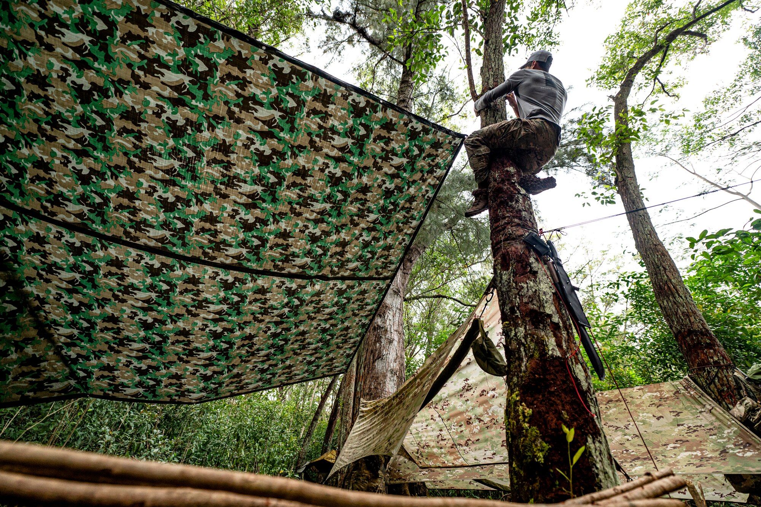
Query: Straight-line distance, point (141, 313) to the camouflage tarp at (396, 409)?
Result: ~182 cm
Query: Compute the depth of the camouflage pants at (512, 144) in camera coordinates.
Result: ~248 cm
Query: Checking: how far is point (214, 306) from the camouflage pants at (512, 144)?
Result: ~227 cm
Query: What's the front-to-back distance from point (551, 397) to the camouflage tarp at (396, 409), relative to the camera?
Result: ~105 cm
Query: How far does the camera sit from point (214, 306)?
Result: ~243 cm
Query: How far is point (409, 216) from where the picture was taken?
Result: ~251 cm
